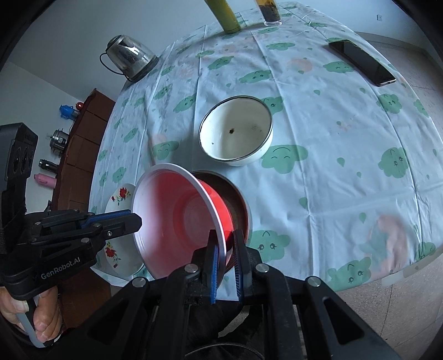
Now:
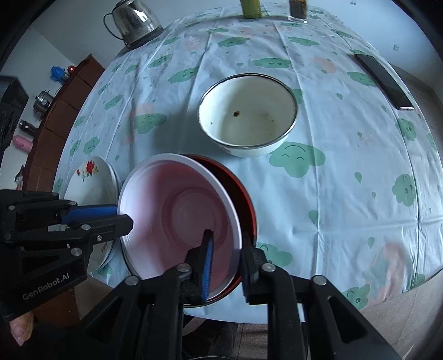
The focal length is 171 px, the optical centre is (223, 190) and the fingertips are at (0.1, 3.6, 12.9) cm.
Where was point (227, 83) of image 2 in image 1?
[218, 109]
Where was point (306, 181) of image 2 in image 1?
[293, 175]
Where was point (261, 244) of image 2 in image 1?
[264, 231]
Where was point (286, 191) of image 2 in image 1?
[278, 186]
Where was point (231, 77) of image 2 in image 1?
[219, 104]
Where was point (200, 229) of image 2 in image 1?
[207, 230]
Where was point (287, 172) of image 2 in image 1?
[276, 170]
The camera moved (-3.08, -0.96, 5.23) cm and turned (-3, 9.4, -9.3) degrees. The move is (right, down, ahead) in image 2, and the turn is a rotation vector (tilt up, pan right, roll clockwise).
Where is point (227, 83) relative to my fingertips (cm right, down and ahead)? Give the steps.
Same point in image 1: (218, 109)
Lens distortion: large, but it mostly cancels out here
Corrected for the turn = (218, 109) rotated by (3, -9.4, 9.3) degrees = (204, 95)
Parallax in x = 204 - 227 = -23 px
Pixels from centre = 204 - 223 = -19 px
Depth = (focal length * move right - pixels from centre * move ahead) / parallax = (171 * (-3.08) - (-19) * 5.23) / (-23) = (-526.68 - (-99.37)) / (-23) = -427.31 / (-23) = 18.6 cm
Right of the camera: about 0.5 cm
Down from the camera: about -13.7 cm
Offset = (right, down, depth) - fingertips = (0.5, -13.7, 18.6) - (0.1, 3.6, 12.9) = (0.4, -17.3, 5.7) cm
Would the fingertips close on that exact spot? no
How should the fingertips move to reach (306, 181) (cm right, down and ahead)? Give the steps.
Same point in image 1: (293, 175)
Lens distortion: small
Corrected for the turn = (293, 175) rotated by (3, -9.4, 9.3) degrees = (264, 176)
Parallax in x = 264 - 306 = -42 px
Pixels from centre = 264 - 223 = 41 px
Depth = (focal length * move right - pixels from centre * move ahead) / parallax = (171 * (-3.08) - 41 * 5.23) / (-42) = (-526.68 - 214.43) / (-42) = -741.11 / (-42) = 17.6 cm
Right of the camera: about 9.4 cm
Down from the camera: about -1.0 cm
Offset = (right, down, depth) - fingertips = (9.4, -1.0, 17.6) - (0.1, 3.6, 12.9) = (9.3, -4.6, 4.7) cm
Would the fingertips close on that exact spot? no
